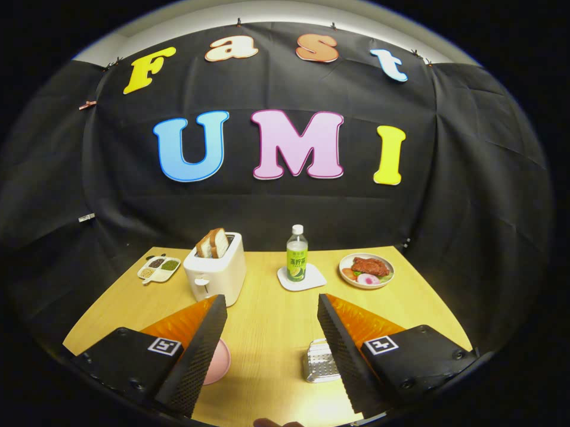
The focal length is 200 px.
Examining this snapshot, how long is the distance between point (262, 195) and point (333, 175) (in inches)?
11.90

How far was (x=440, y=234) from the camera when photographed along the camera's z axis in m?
0.723

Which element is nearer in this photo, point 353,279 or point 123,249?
point 353,279

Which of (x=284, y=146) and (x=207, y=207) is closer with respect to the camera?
(x=284, y=146)

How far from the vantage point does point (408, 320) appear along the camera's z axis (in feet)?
1.188

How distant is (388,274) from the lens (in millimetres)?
557

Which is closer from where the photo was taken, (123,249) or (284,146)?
(284,146)

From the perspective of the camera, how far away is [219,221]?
81.2 centimetres

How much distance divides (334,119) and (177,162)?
0.672 meters

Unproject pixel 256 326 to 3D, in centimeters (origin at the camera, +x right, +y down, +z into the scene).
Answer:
(-6.9, 32.4, 40.7)

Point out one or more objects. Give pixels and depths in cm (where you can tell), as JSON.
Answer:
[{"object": "green drink bottle", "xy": [297, 254], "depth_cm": 54.1}, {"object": "divided seasoning dish", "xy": [159, 268], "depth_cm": 62.5}, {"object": "wooden table", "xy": [270, 309], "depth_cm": 47.5}, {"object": "white toaster", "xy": [216, 274], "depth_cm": 42.8}, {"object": "pink plate", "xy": [221, 361], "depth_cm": 27.9}, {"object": "wire cutlery holder", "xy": [319, 361]}]

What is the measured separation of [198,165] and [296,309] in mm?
696

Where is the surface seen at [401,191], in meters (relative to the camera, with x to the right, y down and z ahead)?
(0.545, -0.123, 0.794)

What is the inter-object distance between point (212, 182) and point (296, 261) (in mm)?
492

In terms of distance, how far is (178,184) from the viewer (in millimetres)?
745

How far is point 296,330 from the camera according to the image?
1.291 ft

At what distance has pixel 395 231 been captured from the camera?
2.835 ft

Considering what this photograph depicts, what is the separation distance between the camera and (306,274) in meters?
0.622
